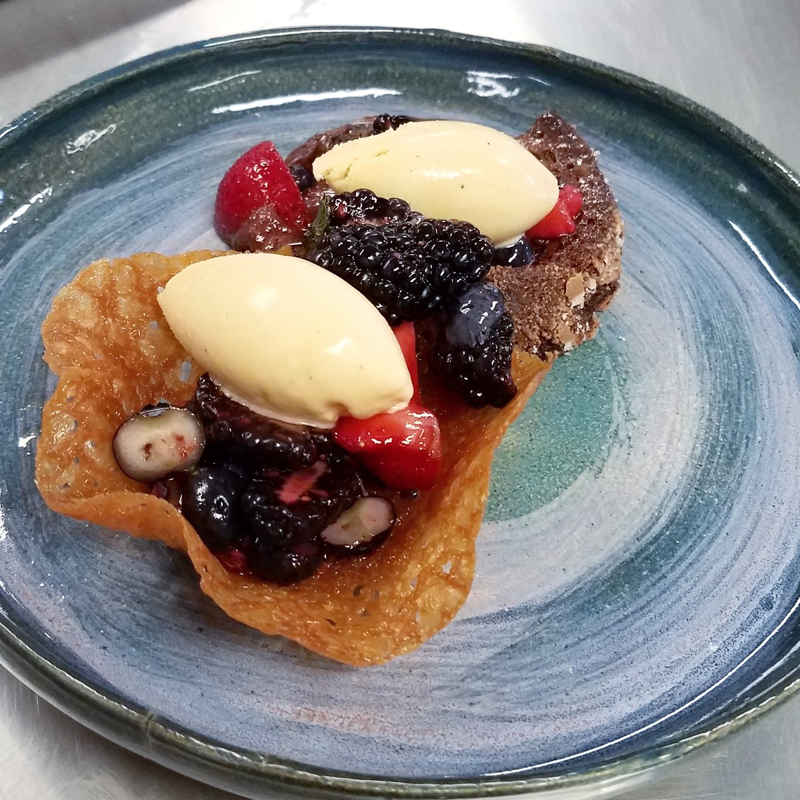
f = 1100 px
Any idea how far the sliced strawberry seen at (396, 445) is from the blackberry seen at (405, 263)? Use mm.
38 mm
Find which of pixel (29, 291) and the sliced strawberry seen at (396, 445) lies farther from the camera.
pixel (29, 291)
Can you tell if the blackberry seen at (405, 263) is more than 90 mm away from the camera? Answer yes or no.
yes
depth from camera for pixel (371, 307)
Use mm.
229 mm
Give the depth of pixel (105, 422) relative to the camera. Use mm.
227 mm
